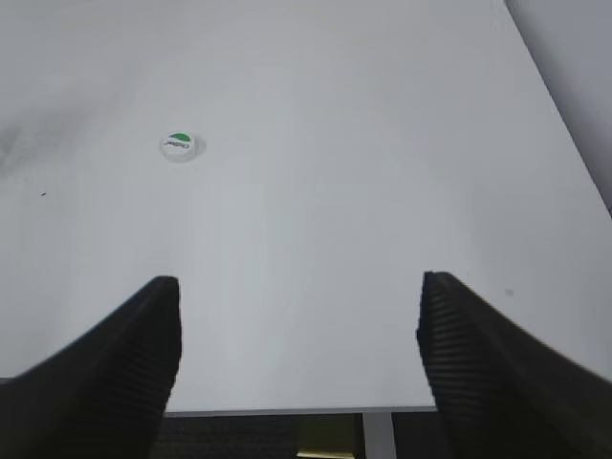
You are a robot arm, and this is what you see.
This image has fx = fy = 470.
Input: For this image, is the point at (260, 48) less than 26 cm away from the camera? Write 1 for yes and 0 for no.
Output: 0
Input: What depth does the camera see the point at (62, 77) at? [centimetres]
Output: 51.1 cm
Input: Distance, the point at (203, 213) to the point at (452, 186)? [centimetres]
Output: 23.5 cm
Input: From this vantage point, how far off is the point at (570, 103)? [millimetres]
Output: 544 mm
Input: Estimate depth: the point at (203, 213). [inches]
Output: 16.5 in
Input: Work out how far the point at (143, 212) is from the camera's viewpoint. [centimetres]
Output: 41.6 cm
